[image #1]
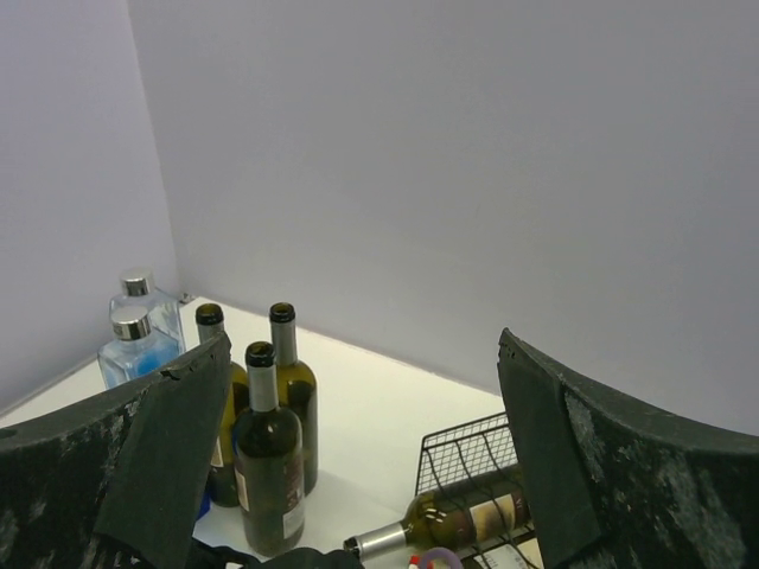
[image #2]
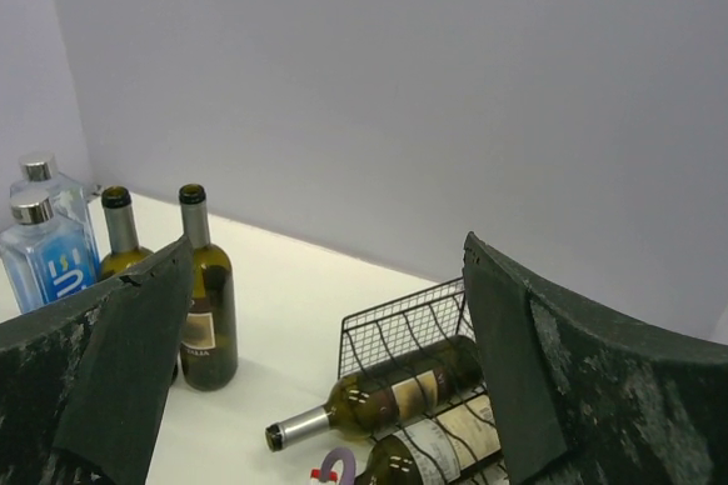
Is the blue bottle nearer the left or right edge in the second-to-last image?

left

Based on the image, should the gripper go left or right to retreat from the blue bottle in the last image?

right

